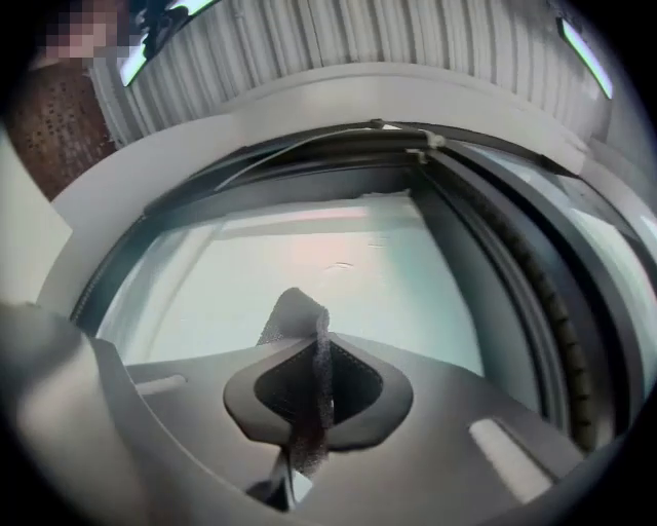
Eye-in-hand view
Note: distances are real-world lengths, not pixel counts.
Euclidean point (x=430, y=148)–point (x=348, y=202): 167 millimeters
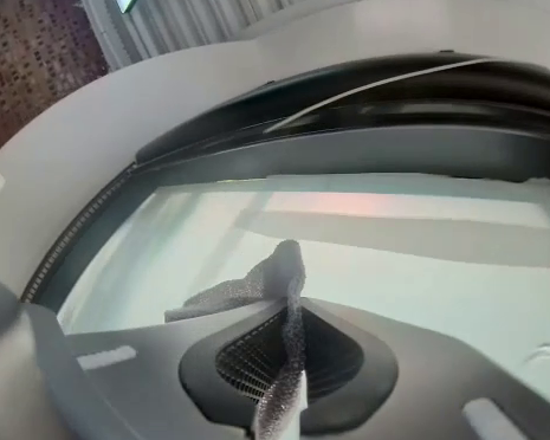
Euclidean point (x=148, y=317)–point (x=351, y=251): 232 millimeters
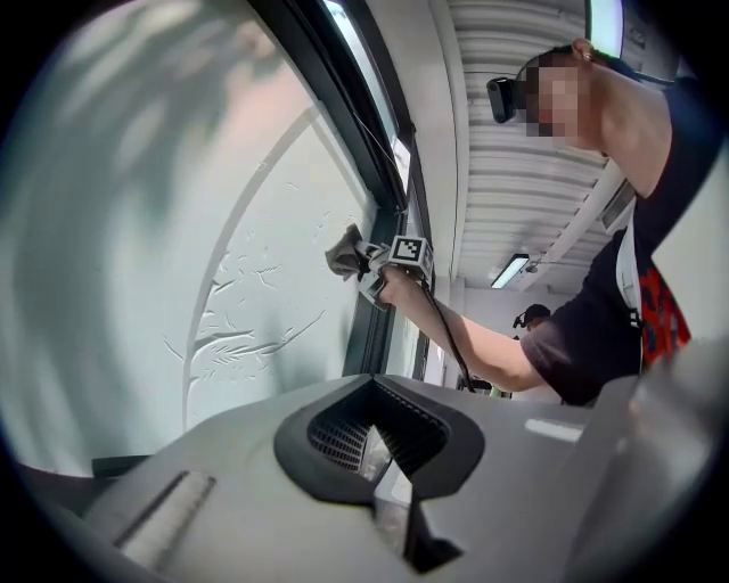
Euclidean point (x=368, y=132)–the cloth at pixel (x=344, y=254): 319 millimeters
